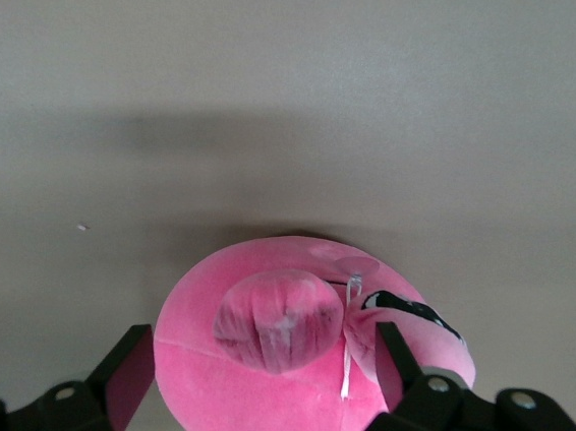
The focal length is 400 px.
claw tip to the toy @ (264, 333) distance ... 18 mm
